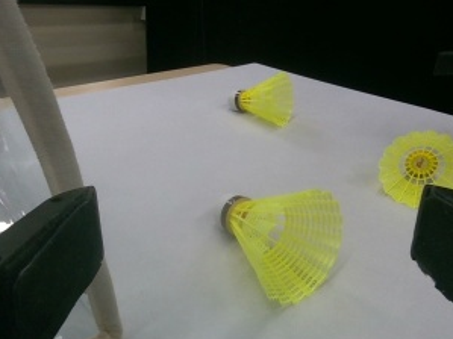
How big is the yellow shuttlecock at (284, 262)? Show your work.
Physical size ≈ 6.1 cm
Edge pixels: (279, 195), (288, 304)
Apparent size = √((288 − 279)² + (304 − 195)²) = 109 px
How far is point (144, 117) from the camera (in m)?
0.394
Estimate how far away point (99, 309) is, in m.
0.143
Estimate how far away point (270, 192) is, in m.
0.279
